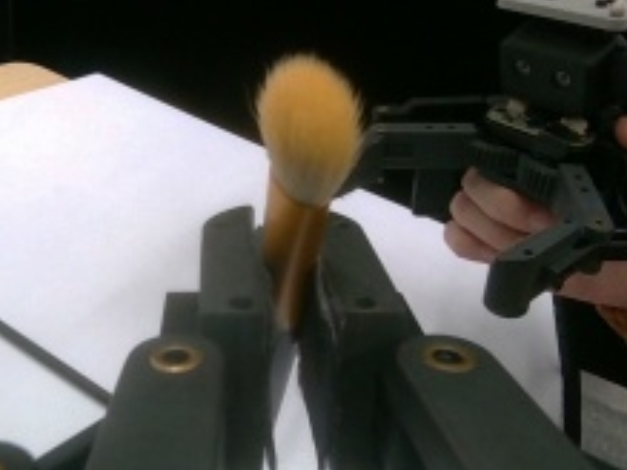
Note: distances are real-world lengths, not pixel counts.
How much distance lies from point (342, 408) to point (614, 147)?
0.24 metres

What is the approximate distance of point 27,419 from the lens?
0.872 ft

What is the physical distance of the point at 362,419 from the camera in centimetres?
8.2

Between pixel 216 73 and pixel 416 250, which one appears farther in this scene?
pixel 216 73

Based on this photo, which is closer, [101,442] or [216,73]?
[101,442]

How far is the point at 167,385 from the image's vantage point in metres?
0.06

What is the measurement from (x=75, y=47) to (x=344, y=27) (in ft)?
2.07

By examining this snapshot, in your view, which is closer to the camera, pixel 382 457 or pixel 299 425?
pixel 382 457

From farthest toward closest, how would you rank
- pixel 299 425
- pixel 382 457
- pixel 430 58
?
pixel 430 58, pixel 299 425, pixel 382 457

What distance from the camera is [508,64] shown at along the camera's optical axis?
290mm

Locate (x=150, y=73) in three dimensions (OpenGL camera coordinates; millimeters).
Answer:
(-340, 337, -1250)

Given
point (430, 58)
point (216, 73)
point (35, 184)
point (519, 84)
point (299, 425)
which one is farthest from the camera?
point (216, 73)

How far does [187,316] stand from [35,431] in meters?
0.22

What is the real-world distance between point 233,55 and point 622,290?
3.123 feet

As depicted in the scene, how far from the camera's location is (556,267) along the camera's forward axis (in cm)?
22.6

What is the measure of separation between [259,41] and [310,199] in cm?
110.6

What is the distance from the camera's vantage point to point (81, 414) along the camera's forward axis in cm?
27.9

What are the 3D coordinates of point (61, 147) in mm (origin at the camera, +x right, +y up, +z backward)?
(-205, 71, -480)

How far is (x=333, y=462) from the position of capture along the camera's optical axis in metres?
0.08

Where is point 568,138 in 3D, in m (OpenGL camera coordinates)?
(0.106, 0.041, -0.282)

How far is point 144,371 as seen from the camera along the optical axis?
65mm

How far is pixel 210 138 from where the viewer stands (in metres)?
0.58

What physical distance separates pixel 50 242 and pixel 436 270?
29.1 centimetres
